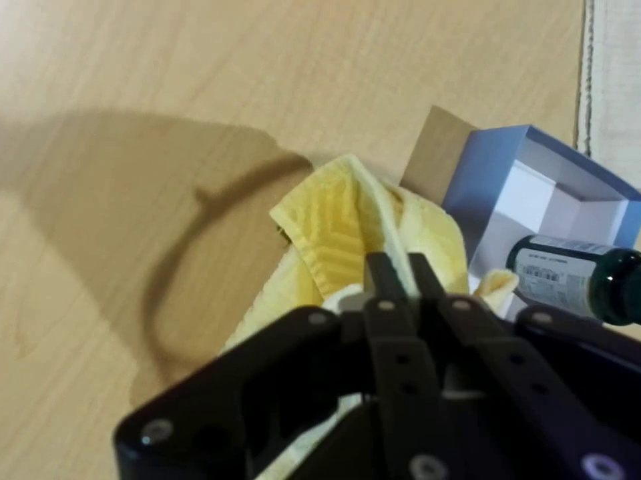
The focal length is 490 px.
<question>Measured from the camera, is point (161, 455) farther than point (32, 373)?</question>
<answer>No.</answer>
<question>Report the depth value at point (143, 114). Report lengths in centimeters.</question>
<answer>About 27.3 centimetres.</answer>
<question>Find the depth of point (171, 312). Report lengths in centimeters.</question>
<answer>About 29.2 centimetres.</answer>
<question>Which has the larger distance to the camera, point (496, 458) or point (28, 34)?</question>
<answer>Point (28, 34).</answer>
<question>Could you estimate how far point (242, 379) is from the camera? Report lengths in centimeters.</question>
<answer>About 9.8 centimetres.</answer>
